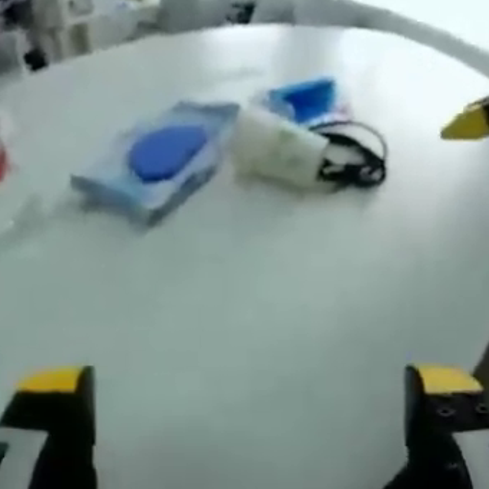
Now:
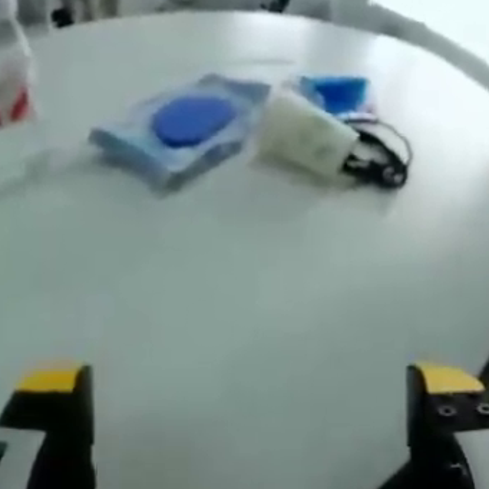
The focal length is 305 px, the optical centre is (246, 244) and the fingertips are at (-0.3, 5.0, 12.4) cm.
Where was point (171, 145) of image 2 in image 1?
[148, 181]
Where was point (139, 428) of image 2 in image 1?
[143, 446]
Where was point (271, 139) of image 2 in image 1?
[245, 158]
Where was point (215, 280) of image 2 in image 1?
[205, 305]
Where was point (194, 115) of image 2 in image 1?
[167, 146]
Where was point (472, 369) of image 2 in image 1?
[470, 363]
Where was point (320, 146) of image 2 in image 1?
[291, 159]
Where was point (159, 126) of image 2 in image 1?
[136, 163]
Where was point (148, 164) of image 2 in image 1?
[128, 203]
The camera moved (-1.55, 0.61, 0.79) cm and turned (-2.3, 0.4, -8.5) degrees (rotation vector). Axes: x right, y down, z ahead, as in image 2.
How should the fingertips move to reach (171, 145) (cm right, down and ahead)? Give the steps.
Match in image 1: (148, 181)
Lens distortion: small
Without the rotation = (148, 181) rotated by (2.3, -0.4, 8.5) degrees = (156, 154)
Disparity in x = 156 - 171 = -15 px
Pixels from centre = 156 - 246 = -90 px
Depth = (focal length * move right - pixels from centre * move ahead) / disparity = (305 * (-1.55) - (-90) * 0.79) / (-15) = (-472.75 - (-71.1)) / (-15) = -401.65 / (-15) = 26.8 cm
Right of the camera: about -7.0 cm
Down from the camera: about -9.2 cm
From the fingertips = (right, down, depth) - fingertips = (-7.0, -9.2, 26.8) - (-0.3, 5.0, 12.4) = (-6.7, -14.2, 14.4) cm
Is that point where the fingertips would close? no
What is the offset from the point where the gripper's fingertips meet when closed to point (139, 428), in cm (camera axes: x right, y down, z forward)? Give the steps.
Match in image 1: (143, 446)
Lens distortion: too large to triangulate
Depth: about 13.4 cm
Right of the camera: about -5.7 cm
Down from the camera: about 9.8 cm
From the fingertips = (right, down, depth) - fingertips = (-5.7, 9.8, 13.4) - (-0.3, 5.0, 12.4) = (-5.4, 4.8, 1.0) cm
Is that point where the fingertips would close? no
